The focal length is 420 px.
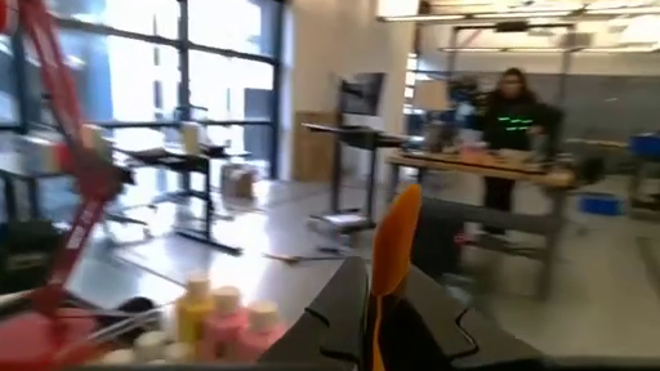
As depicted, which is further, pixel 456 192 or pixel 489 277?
pixel 456 192

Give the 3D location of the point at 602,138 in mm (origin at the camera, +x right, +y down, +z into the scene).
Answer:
(3190, -550, 4805)

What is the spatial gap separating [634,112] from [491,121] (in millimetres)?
2807

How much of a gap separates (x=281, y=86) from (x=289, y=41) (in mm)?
536

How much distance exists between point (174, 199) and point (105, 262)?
45.04 inches

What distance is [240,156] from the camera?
4956 mm

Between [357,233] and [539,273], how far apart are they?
1.509 m

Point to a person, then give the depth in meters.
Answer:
(513, 121), 2.968 meters

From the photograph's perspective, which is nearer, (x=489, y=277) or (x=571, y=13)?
(x=489, y=277)

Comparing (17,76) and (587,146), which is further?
(587,146)

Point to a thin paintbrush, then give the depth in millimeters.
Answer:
(388, 277), 87 millimeters

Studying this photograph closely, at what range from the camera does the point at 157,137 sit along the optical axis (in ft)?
13.005

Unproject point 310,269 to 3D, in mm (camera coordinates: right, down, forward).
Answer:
(-144, 616, 3030)

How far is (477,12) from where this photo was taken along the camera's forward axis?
17.102ft

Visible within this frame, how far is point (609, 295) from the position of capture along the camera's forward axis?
9.427ft

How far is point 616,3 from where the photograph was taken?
465.8 cm

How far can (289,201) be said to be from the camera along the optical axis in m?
4.789

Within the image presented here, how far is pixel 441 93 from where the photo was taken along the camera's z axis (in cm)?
309.6

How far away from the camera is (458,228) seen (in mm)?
2800
